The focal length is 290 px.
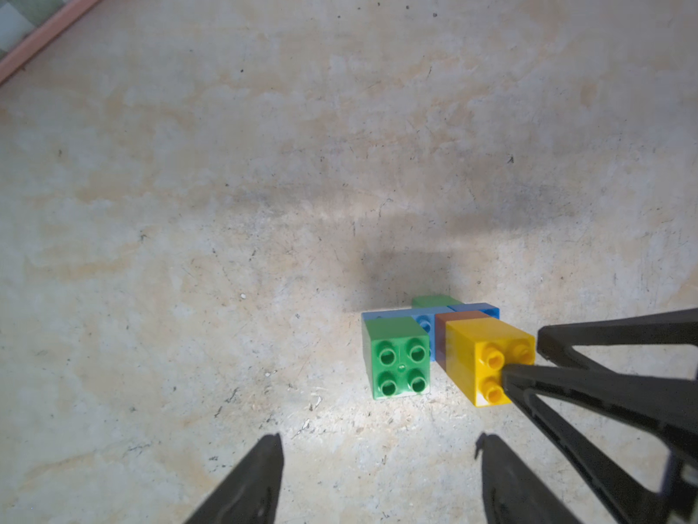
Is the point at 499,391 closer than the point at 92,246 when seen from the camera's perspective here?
Yes

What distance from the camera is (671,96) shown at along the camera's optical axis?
9.97 inches

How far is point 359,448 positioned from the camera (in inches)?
9.81

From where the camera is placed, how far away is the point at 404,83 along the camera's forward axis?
0.798 ft

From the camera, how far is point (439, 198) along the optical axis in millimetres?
247

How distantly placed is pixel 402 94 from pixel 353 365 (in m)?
0.215

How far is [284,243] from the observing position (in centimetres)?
24.3

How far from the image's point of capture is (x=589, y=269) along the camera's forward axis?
0.254 metres

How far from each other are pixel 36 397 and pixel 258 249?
19.7 cm

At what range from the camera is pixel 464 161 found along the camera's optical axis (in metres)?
0.247

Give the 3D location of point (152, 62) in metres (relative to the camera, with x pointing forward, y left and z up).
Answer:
(0.236, 0.143, 0.136)

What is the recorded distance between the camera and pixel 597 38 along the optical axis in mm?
249

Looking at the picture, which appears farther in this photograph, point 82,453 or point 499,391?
point 82,453

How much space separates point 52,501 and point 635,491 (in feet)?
1.251

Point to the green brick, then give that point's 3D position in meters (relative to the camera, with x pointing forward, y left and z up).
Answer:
(399, 358), at (0.150, -0.027, -0.048)

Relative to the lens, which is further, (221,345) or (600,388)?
(221,345)

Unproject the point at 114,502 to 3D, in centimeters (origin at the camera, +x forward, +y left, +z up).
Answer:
(24.3, 18.9, -18.3)

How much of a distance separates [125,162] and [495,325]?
279 millimetres
